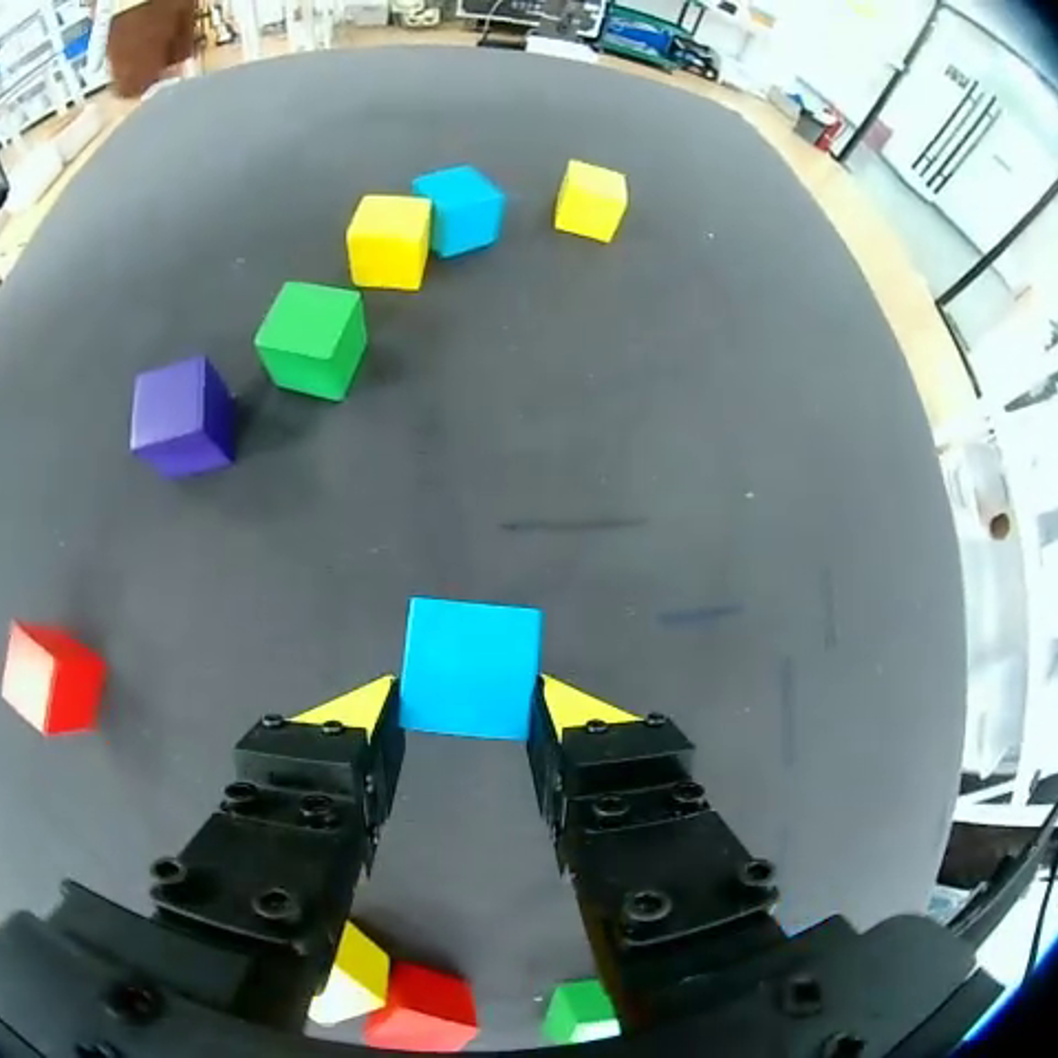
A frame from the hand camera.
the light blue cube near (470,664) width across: 3.2 cm
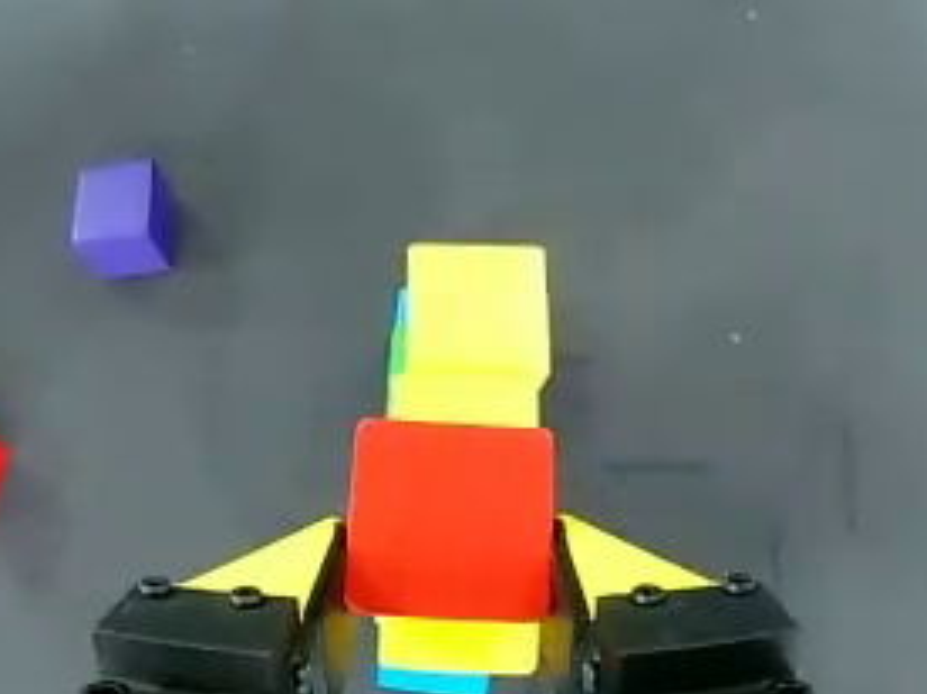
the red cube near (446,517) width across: 3.1 cm
